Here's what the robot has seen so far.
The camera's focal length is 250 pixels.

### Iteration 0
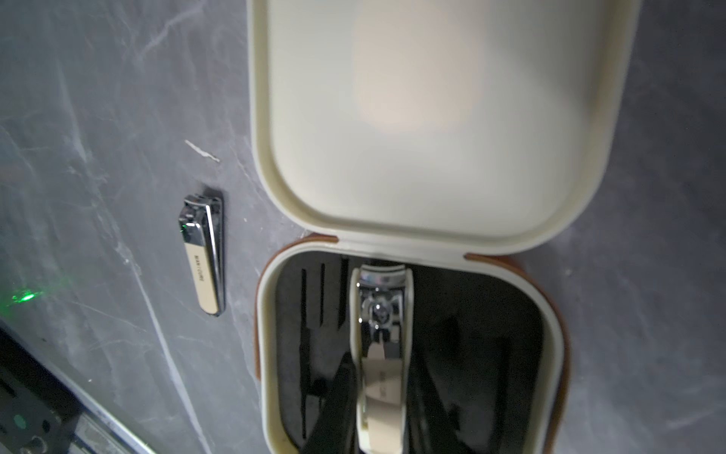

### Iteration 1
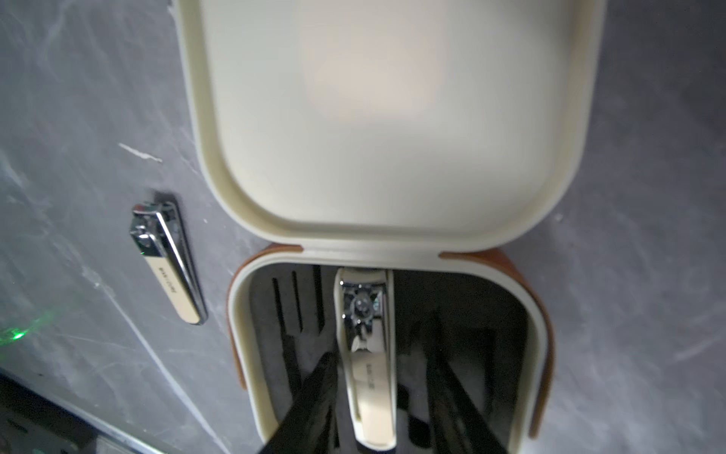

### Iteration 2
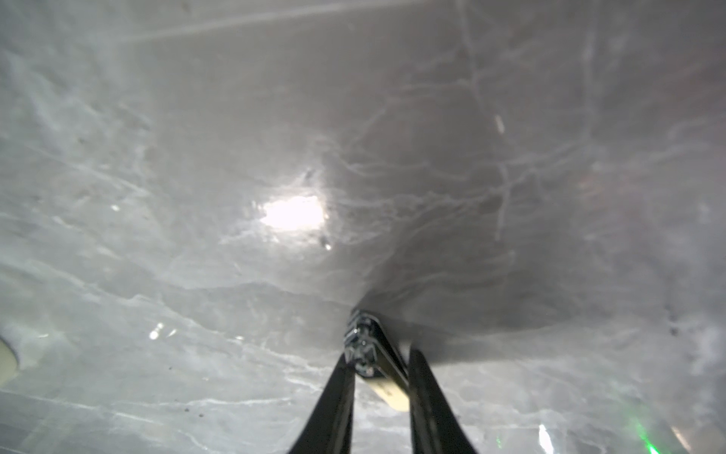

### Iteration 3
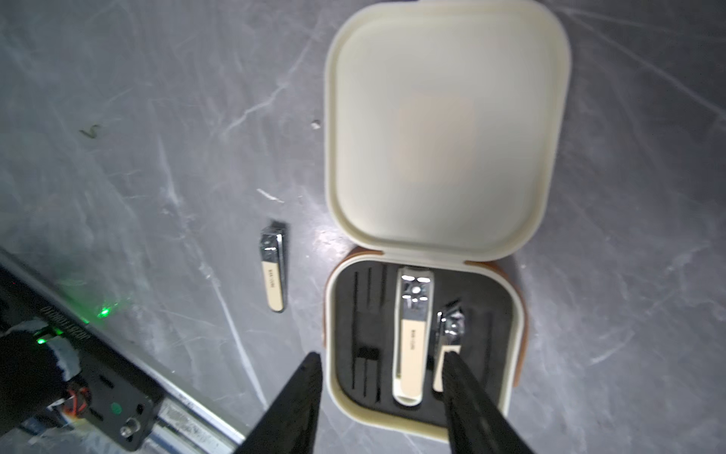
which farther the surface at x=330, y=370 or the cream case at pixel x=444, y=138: the surface at x=330, y=370
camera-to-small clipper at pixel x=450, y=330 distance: 14.2 cm
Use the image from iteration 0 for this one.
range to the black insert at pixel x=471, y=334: 9.5 cm
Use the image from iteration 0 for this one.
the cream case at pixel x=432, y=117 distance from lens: 8.2 cm
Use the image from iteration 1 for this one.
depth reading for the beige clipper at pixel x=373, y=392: 9.8 cm
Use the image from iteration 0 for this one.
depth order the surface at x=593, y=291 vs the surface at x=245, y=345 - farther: the surface at x=245, y=345
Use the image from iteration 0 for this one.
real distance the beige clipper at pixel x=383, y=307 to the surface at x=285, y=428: 8.5 cm
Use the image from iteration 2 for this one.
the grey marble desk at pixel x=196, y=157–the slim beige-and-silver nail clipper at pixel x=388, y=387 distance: 9.5 cm
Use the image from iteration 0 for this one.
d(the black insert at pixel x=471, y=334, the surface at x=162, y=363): 16.8 cm
